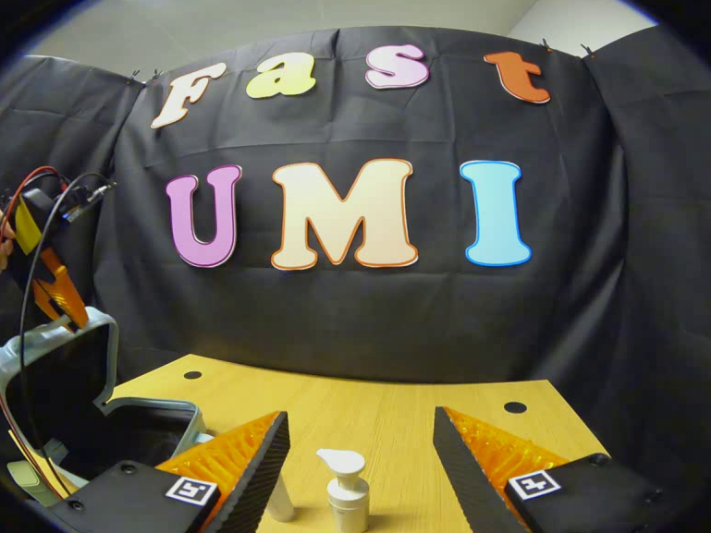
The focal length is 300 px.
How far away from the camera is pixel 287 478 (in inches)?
13.93

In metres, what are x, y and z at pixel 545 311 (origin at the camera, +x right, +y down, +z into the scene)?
(0.503, 0.128, 0.667)

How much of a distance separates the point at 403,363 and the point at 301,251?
0.411 m

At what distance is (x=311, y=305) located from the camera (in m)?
0.735

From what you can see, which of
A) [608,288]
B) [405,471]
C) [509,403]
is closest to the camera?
[405,471]

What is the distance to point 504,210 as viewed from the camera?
2.242 ft

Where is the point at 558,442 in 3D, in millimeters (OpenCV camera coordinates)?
(392, 375, 372)

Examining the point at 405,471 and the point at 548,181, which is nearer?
the point at 405,471

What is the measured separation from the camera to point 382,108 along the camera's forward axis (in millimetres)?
760

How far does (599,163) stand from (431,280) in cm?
74.2

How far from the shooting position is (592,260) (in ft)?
2.167

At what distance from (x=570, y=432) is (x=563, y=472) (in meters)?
0.583

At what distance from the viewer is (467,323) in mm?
682

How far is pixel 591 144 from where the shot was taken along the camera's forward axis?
670 mm

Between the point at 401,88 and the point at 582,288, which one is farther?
the point at 401,88

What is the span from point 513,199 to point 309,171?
0.541 meters

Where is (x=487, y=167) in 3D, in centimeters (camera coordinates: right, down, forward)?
(34.7, -30.4, 69.8)

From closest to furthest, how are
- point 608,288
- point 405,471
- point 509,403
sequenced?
point 405,471
point 509,403
point 608,288

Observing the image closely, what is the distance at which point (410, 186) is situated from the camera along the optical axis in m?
0.721

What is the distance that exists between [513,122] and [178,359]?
133.5 cm

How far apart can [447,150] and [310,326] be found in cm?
64.9

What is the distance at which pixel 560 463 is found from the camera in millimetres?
67

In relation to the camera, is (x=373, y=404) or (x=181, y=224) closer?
(x=373, y=404)
